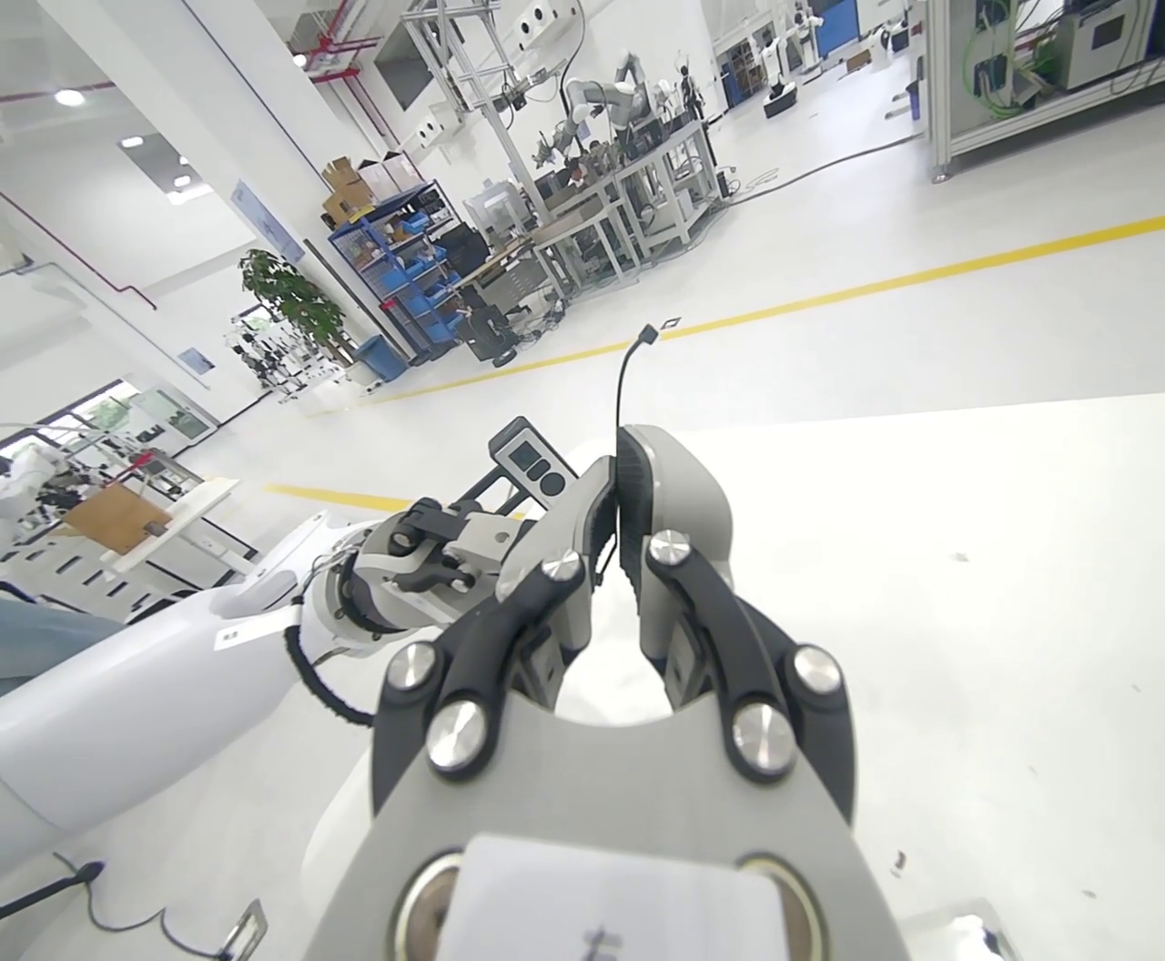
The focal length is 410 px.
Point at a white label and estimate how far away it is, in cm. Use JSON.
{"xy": [523, 899], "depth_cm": 4.3}
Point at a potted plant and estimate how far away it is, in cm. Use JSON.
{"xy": [277, 285], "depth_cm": 447.0}
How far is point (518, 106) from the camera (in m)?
3.780
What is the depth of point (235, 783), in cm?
150.1
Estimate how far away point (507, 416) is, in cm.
286.2
